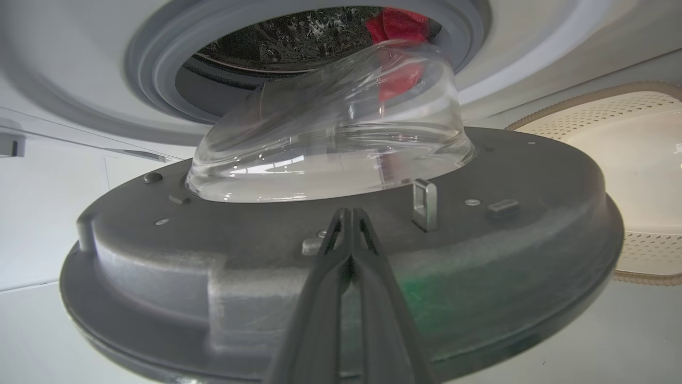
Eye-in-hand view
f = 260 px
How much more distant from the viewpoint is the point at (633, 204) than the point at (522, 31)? ~15.2 centimetres
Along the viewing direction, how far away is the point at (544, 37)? ~20.4 centimetres
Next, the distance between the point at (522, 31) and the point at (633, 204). ~33.9 centimetres
